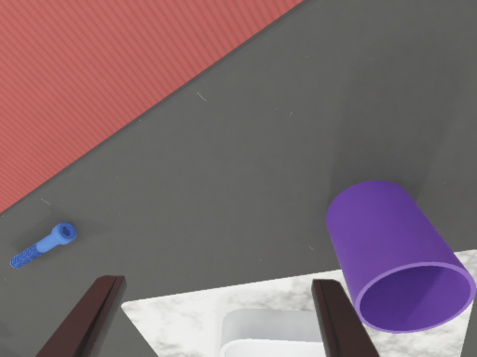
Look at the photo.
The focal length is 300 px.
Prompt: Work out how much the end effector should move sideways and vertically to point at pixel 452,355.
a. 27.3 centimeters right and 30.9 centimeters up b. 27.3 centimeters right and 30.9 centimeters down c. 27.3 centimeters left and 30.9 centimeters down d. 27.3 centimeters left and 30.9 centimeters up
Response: b

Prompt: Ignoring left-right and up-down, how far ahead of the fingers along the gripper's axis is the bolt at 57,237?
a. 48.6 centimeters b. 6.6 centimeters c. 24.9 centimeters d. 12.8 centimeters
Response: d

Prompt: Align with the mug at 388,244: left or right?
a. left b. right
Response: b

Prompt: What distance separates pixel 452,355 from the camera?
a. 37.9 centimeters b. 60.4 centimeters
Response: a

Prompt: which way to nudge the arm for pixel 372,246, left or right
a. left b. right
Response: b

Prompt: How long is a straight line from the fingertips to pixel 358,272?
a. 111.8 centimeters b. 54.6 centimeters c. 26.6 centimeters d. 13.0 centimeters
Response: d

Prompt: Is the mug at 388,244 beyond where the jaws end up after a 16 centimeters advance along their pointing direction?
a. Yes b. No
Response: b

